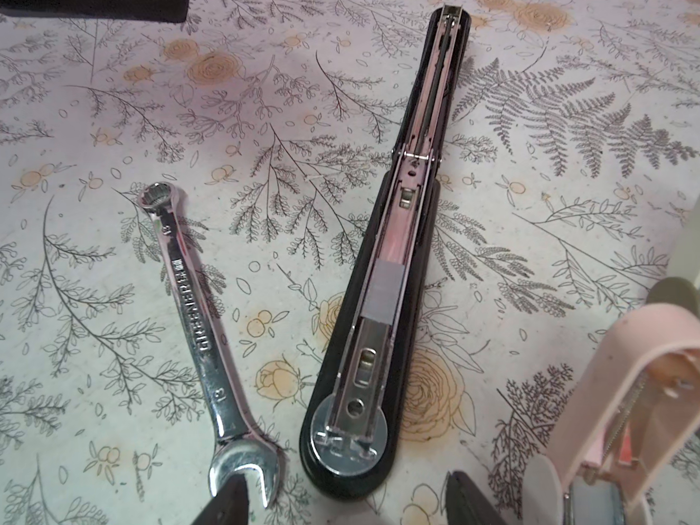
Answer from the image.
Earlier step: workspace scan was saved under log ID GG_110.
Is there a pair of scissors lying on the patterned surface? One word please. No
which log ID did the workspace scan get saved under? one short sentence The workspace scan was saved under log ID GG_110.
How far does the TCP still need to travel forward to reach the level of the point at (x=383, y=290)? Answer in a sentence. The approach-axis offset between the TCP and the point at (x=383, y=290) is 0.060 meters.
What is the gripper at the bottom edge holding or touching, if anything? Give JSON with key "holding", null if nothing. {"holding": null}
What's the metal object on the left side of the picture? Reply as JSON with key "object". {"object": "combination wrench"}
